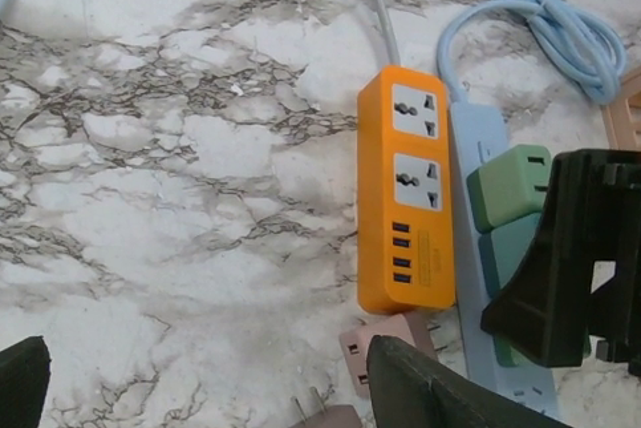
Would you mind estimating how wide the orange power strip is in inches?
2.2 inches.
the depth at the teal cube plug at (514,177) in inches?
13.0 inches.
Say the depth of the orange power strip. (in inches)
13.4 inches.
